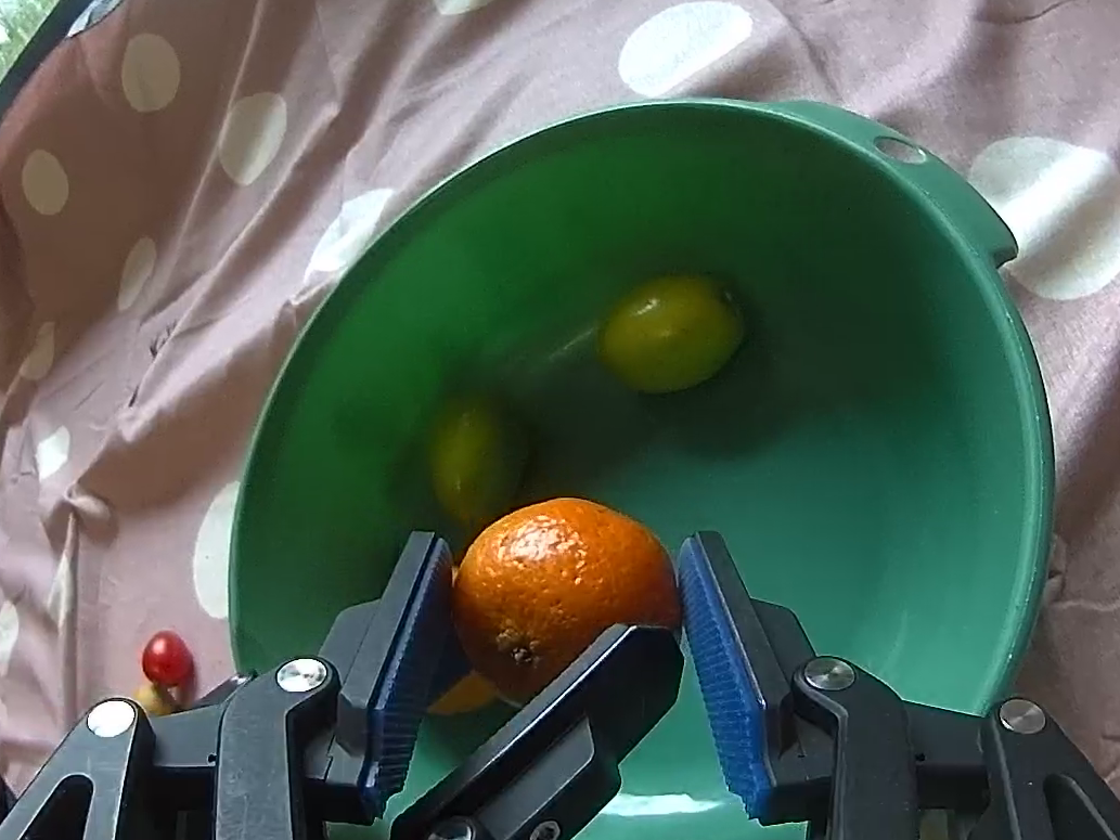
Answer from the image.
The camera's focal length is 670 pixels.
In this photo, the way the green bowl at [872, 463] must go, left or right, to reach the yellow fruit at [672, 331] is left.
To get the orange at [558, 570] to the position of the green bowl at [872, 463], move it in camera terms 8.5 centimetres right, 1.0 centimetres up and 5.9 centimetres forward.
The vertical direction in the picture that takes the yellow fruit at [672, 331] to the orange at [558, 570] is down.
